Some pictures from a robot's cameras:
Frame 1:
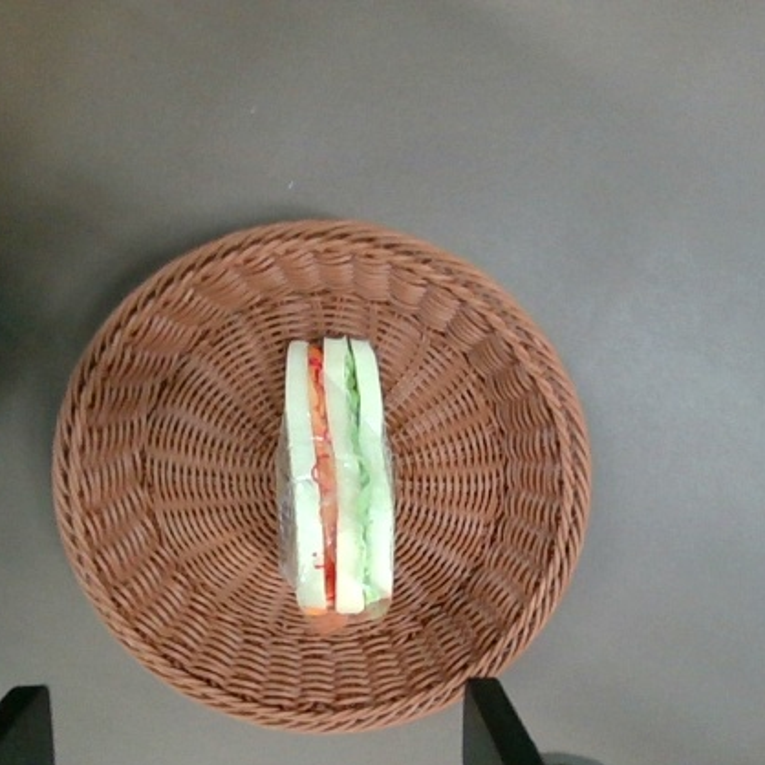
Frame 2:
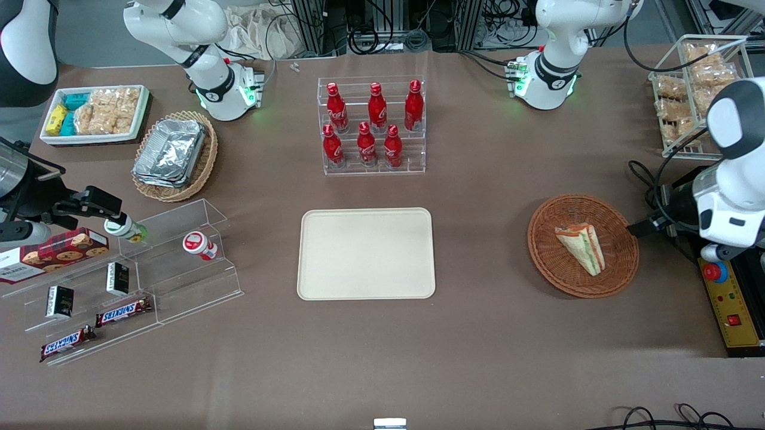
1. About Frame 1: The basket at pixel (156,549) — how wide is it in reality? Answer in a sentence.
My estimate is 29.0 centimeters.
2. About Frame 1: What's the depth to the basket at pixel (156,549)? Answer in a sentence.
Its depth is about 43.6 centimeters.
